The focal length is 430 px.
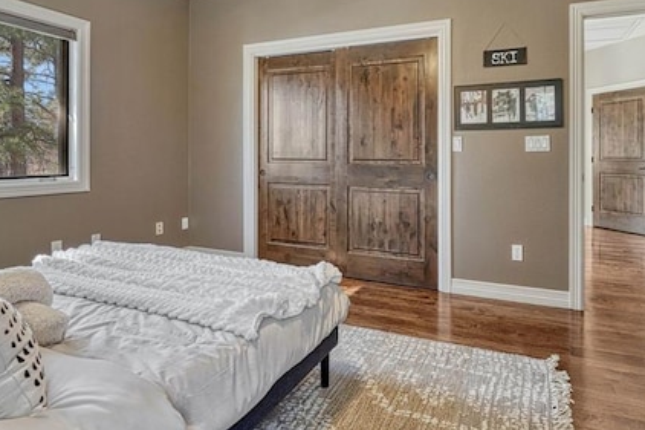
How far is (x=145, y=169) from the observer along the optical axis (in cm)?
412

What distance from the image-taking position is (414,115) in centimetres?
342

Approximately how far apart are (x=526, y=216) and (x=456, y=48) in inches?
54.8

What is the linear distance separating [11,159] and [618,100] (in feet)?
22.9

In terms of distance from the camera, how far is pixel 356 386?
206 cm

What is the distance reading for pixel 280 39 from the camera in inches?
154

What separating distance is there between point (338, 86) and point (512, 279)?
2130 mm

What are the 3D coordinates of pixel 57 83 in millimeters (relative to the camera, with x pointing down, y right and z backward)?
(-1042, -2049, -3463)

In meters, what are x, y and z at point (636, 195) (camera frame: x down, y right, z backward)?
(-0.27, 4.29, -5.52)

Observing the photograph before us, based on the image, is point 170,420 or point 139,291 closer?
point 170,420

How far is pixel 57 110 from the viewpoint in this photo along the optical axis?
3498 mm

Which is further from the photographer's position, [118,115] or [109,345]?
[118,115]

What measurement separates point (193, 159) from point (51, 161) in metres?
1.30

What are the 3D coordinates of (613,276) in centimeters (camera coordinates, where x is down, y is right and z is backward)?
(53, 259, -367)

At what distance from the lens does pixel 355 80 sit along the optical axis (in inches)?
143

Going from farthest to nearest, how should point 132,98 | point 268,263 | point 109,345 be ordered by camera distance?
point 132,98
point 268,263
point 109,345

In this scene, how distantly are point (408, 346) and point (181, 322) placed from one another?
1.38 metres

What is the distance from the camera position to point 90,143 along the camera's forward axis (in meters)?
3.62

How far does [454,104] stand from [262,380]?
2.56 m

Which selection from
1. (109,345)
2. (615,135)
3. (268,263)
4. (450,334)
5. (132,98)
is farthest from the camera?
(615,135)

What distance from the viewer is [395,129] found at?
3506mm

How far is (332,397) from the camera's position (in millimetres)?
1984

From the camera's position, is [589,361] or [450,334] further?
[450,334]
